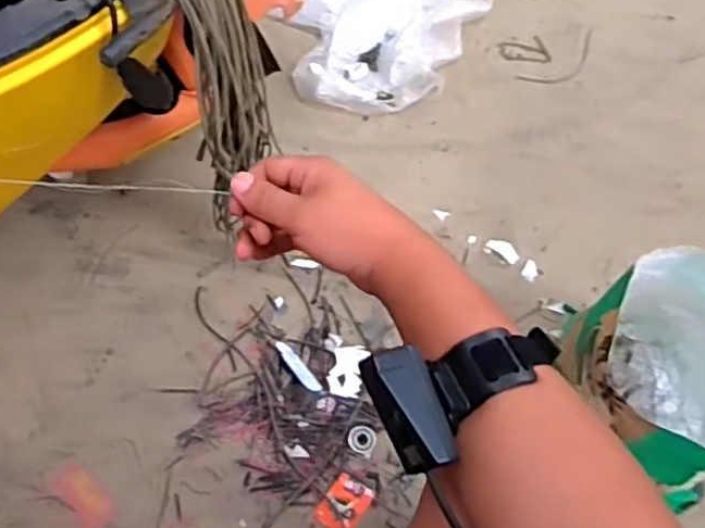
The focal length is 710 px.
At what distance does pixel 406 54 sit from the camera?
50.21 inches

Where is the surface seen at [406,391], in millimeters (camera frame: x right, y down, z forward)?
(28, 72, 411)

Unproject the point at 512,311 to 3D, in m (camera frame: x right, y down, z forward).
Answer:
(0.222, 0.069, 1.089)

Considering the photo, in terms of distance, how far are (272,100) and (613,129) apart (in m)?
0.565

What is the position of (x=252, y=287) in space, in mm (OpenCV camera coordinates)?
(-151, 35, 1052)

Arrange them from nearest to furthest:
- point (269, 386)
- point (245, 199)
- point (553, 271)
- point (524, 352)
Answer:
1. point (524, 352)
2. point (245, 199)
3. point (269, 386)
4. point (553, 271)

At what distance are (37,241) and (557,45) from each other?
3.138 ft

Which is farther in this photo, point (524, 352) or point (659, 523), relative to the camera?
point (524, 352)

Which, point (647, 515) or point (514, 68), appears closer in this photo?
point (647, 515)

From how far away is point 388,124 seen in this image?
4.065 ft

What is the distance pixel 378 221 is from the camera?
1.501 ft

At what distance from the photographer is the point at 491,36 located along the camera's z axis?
1358 mm

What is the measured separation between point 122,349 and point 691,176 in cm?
93.0

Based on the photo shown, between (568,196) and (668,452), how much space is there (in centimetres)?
50.0

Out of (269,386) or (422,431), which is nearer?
(422,431)

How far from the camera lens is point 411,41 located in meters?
1.282

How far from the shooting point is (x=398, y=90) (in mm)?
1252

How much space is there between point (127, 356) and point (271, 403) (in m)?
0.216

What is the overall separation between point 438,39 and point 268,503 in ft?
2.774

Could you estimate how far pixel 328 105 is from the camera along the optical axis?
4.059 ft

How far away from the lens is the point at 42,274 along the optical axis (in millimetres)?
1008

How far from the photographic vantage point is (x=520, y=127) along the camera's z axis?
1214 millimetres

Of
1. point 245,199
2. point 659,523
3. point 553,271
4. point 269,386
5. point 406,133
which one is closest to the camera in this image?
point 659,523
